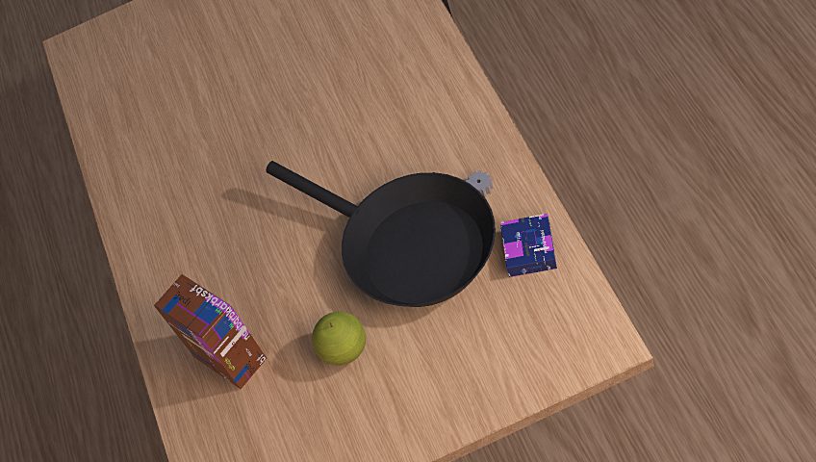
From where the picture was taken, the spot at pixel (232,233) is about 2.13m away.
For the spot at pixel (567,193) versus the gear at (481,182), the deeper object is the spot at pixel (567,193).
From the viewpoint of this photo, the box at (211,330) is 1.84m away.
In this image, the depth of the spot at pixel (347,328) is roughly 1.90m.
